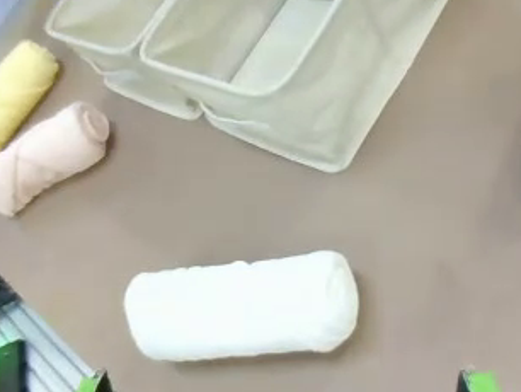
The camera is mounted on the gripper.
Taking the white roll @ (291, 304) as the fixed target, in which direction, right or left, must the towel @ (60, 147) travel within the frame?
right
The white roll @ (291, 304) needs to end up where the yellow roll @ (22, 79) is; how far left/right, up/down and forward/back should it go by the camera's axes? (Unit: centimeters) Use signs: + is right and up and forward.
-41.3, +29.0, +39.4
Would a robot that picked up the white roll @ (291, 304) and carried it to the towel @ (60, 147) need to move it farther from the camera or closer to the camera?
farther
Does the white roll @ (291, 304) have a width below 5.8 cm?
No
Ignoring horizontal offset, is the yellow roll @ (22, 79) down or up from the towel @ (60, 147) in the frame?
up
